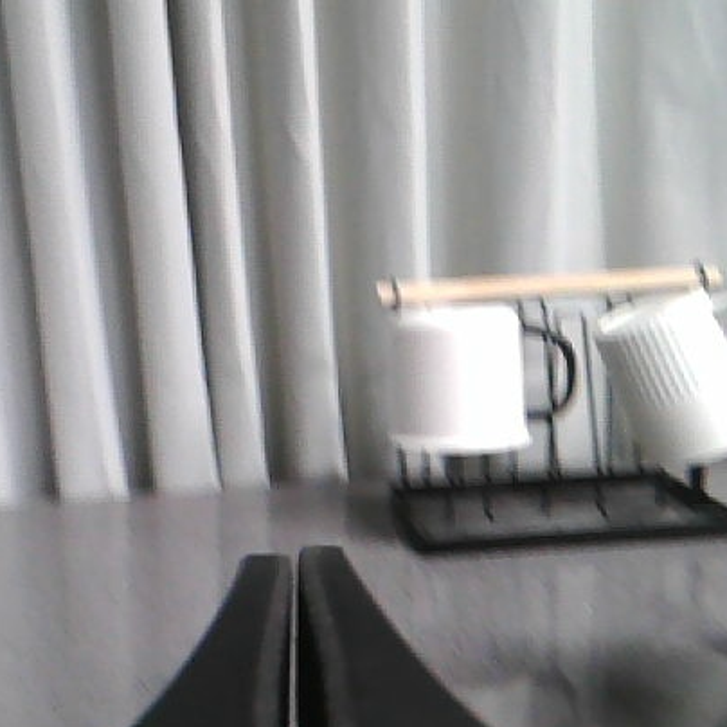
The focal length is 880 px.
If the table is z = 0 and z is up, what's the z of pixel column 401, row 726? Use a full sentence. Relative to the table, the height of pixel column 401, row 726 is 17.8cm.
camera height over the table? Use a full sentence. The lens's height over the table is 21.9cm.
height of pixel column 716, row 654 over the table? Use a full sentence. Pixel column 716, row 654 is 0.0cm above the table.
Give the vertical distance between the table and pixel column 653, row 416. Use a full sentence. Pixel column 653, row 416 is 9.0cm above the table.
